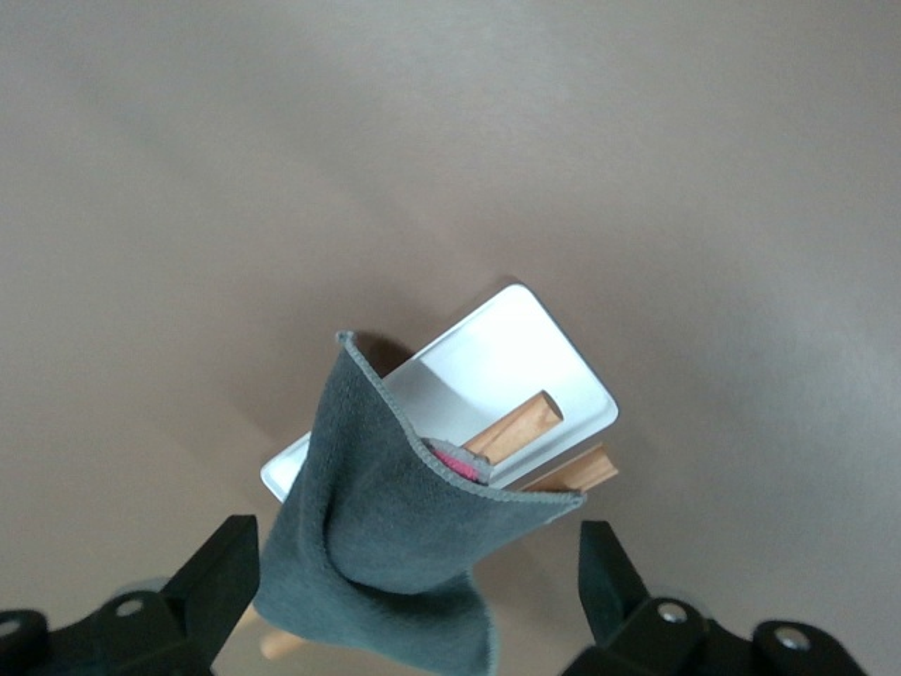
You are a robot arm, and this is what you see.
Can you confirm the white tray at [508, 352] lies to the right of the end effector? Answer yes or no.

yes

From the wrist camera view, is the cloth at [380, 534] on the gripper's left side? Answer yes or no.

yes

fingertips to the cloth at [380, 534], forward component along the tool axis only (m)?

roughly 0.069 metres

fingertips to the white tray at [508, 352], forward component along the tool axis only (m)?

roughly 0.183 metres

